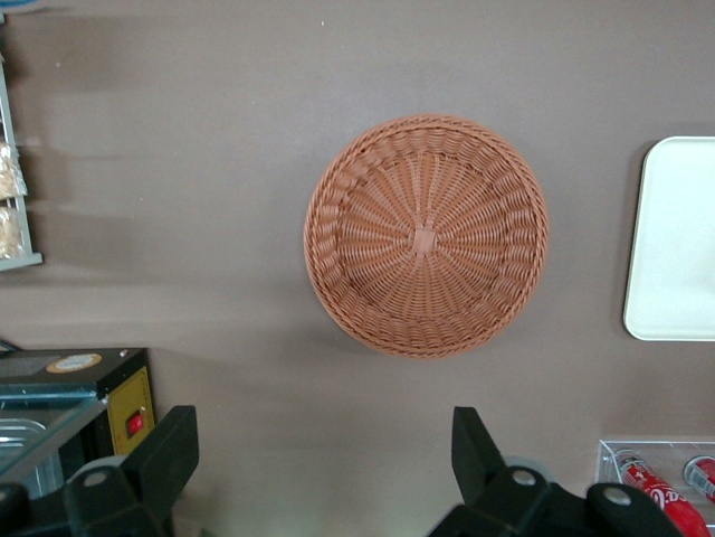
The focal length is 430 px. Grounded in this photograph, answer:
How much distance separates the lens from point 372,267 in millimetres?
569

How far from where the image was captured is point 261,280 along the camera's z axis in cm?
59.1

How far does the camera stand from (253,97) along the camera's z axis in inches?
21.52

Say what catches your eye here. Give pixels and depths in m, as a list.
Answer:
- basket (427,235): 0.561 m

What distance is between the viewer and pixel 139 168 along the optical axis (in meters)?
0.567

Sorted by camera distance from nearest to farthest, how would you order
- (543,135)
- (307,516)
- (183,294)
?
(543,135), (183,294), (307,516)

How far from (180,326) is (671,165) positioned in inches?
26.93

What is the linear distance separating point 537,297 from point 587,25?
1.115 feet

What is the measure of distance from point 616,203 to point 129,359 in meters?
0.665

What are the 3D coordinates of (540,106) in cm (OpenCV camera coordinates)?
(22.5, -20.9, 53.9)

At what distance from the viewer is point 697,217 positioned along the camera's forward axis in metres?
0.558

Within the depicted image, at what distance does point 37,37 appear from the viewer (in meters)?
0.540

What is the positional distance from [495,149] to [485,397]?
0.340 meters

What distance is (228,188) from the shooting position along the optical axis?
0.568 meters

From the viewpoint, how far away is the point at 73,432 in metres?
0.447

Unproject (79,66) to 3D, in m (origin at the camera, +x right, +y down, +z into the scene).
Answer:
(-0.355, -0.263, 0.545)

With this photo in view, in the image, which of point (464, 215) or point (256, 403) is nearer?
point (464, 215)

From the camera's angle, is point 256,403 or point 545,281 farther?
point 256,403
